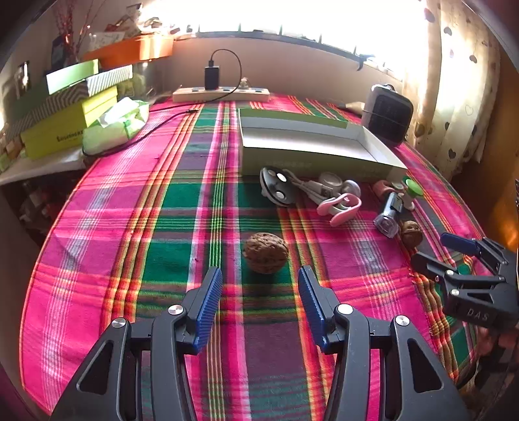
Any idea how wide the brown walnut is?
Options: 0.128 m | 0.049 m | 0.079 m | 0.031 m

0.031 m

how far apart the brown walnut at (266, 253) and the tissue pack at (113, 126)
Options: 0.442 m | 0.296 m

0.296 m

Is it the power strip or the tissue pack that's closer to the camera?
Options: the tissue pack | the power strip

the tissue pack

